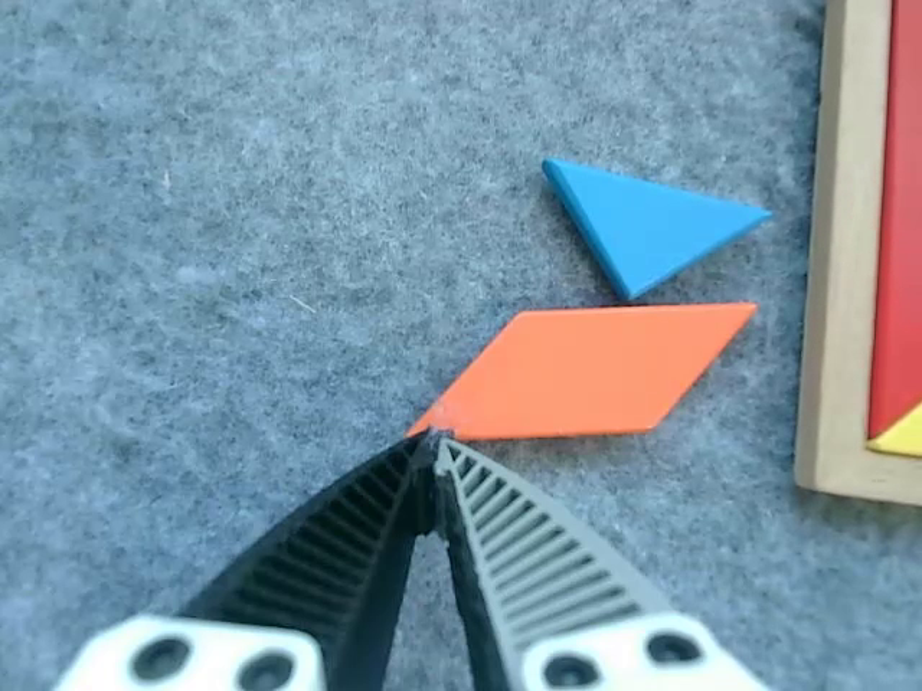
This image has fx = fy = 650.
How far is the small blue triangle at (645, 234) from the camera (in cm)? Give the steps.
Real size ≈ 2.3 cm
Edge pixels: (630, 297), (658, 184)
Apparent size = √((658 - 630)² + (297 - 184)²) = 116 px
Distance = focal length · real size / apparent size = 650 · 2.3 / 116 = 12.9 cm
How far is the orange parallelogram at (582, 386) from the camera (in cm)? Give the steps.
Real size ≈ 2.4 cm
Edge pixels: (579, 310), (584, 434)
Apparent size = √((584 - 579)² + (434 - 310)²) = 124 px
Distance = focal length · real size / apparent size = 650 · 2.4 / 124 = 12.6 cm
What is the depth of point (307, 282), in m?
0.14
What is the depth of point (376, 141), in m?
0.14
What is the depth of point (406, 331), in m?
0.14
